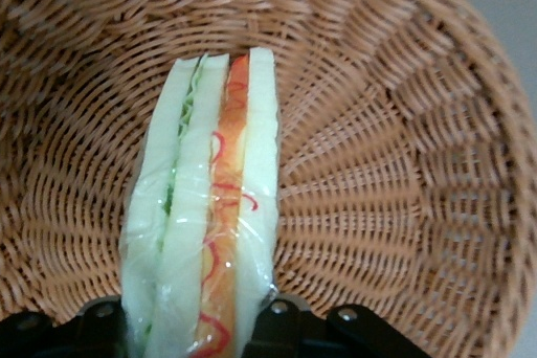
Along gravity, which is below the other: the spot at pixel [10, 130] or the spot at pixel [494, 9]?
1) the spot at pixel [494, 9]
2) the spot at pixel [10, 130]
1)
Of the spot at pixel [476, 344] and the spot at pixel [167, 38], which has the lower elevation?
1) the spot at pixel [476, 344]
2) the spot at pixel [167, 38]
2)
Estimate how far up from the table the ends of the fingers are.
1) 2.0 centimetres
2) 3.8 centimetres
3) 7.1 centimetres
3)
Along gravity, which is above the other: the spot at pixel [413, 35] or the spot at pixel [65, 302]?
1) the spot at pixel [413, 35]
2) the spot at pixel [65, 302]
1)
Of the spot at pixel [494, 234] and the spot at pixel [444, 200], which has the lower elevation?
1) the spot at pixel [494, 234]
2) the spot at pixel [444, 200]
2)
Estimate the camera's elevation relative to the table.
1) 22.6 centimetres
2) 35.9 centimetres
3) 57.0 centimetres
1)
